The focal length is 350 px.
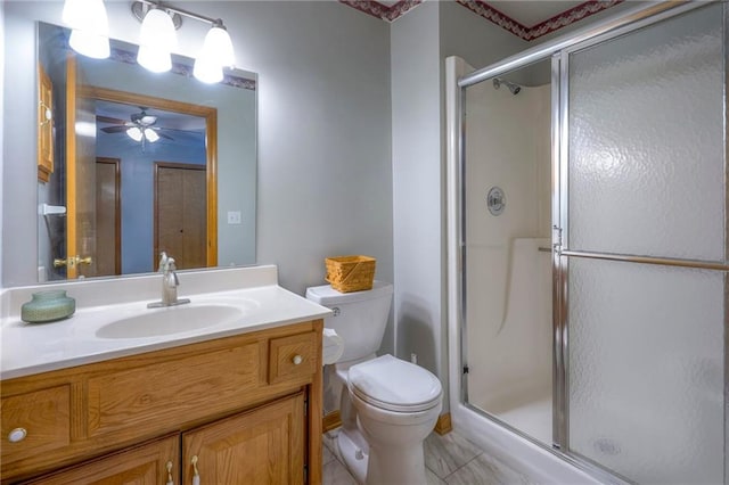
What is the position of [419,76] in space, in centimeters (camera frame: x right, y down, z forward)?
(30, -89, 187)

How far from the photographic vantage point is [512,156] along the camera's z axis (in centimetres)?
213

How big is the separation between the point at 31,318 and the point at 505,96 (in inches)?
93.1

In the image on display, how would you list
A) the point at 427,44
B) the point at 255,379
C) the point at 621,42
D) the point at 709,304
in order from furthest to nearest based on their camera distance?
the point at 427,44 → the point at 621,42 → the point at 709,304 → the point at 255,379

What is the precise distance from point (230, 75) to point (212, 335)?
115cm

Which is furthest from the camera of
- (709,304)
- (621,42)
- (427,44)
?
(427,44)

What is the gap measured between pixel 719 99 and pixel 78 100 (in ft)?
7.33

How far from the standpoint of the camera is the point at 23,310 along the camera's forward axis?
1001 millimetres

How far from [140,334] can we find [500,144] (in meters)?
2.01

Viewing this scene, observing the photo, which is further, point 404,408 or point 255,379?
point 404,408

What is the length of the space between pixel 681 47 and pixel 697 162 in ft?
1.53

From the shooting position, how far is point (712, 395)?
1234 mm

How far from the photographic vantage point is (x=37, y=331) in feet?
3.13

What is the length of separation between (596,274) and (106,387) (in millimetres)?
1726

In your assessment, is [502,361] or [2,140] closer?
[2,140]

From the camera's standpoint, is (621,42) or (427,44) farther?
(427,44)

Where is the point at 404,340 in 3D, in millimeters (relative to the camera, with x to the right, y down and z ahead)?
(234, 569, 2004)

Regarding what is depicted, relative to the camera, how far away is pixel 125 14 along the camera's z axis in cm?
129

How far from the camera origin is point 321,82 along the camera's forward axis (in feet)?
5.80

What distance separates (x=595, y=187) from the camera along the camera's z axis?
1.44 meters

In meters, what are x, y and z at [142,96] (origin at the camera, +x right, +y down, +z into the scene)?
(-0.85, -0.56, 1.33)

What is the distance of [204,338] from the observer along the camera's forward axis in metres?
0.92

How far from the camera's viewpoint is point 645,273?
139cm
